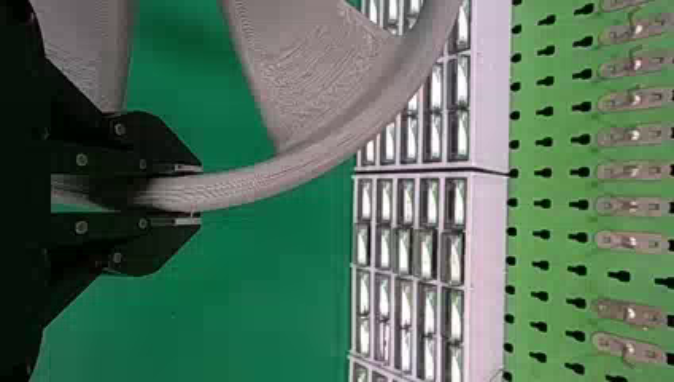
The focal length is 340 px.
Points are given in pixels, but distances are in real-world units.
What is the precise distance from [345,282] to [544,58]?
0.505 metres

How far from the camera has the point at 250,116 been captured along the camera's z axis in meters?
0.499

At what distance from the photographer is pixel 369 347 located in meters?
0.595

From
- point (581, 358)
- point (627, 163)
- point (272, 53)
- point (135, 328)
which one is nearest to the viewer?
point (272, 53)

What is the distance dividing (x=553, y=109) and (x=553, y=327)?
34.6 cm

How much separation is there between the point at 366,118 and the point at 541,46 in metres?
0.568

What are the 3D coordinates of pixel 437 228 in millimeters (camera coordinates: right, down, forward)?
(147, 50, 509)

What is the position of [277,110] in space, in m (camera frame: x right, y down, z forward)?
(-0.027, -0.037, 0.153)

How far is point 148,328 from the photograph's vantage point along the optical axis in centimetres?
39.3

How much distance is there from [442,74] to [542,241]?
0.312m

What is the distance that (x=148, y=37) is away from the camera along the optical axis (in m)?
0.412

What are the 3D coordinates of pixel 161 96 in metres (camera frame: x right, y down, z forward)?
(-0.219, -0.121, 0.421)

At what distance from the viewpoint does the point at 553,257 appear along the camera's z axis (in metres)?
0.541

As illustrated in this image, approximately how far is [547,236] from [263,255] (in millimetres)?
454

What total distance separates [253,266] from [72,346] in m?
0.214

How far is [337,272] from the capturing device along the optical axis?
1.996 feet

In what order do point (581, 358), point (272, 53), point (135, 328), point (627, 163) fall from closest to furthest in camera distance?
point (272, 53)
point (135, 328)
point (627, 163)
point (581, 358)

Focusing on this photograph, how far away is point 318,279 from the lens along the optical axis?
0.576m

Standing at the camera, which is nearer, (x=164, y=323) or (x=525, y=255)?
(x=164, y=323)

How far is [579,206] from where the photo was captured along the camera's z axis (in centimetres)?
52.5

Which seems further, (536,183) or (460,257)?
(536,183)

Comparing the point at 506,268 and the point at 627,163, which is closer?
the point at 627,163

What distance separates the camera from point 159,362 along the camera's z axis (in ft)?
1.318
